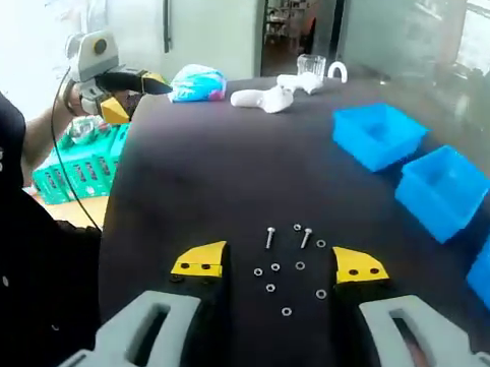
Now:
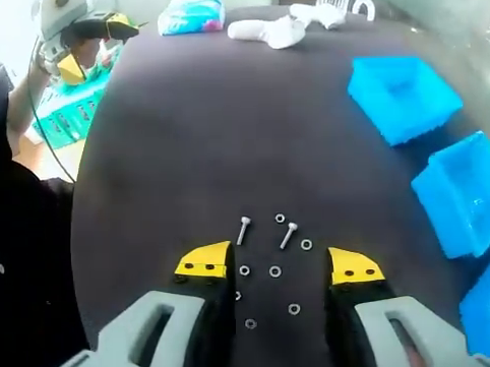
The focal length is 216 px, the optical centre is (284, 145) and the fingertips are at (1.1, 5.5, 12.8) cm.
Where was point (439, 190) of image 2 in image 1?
[417, 190]
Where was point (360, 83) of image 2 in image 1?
[341, 130]
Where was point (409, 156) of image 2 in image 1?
[390, 177]
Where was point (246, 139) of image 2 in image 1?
[259, 179]
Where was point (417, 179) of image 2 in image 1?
[397, 189]
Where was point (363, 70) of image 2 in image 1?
[342, 119]
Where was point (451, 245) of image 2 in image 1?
[440, 230]
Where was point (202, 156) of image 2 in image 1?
[226, 192]
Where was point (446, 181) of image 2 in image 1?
[422, 184]
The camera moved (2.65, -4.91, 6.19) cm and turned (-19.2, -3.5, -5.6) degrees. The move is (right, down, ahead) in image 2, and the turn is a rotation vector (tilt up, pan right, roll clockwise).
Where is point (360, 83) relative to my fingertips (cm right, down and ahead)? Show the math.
In image 1: (341, 130)
Lens distortion: too large to triangulate
Depth by eye ≈ 26.6 cm
Right of the camera ≈ 10.1 cm
Down from the camera ≈ -8.3 cm
From the fingertips = (right, down, depth) - fingertips = (10.1, -8.3, 26.6) - (1.1, 5.5, 12.8) = (9.0, -13.8, 13.8) cm
Between the fingers? no
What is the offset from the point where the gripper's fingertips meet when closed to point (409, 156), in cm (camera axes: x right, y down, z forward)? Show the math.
In image 1: (390, 177)
Lens distortion: too large to triangulate
Depth by eye ≈ 24.2 cm
Right of the camera ≈ 15.9 cm
Down from the camera ≈ 1.3 cm
From the fingertips = (right, down, depth) - fingertips = (15.9, 1.3, 24.2) - (1.1, 5.5, 12.8) = (14.8, -4.2, 11.4) cm
Between the fingers? no
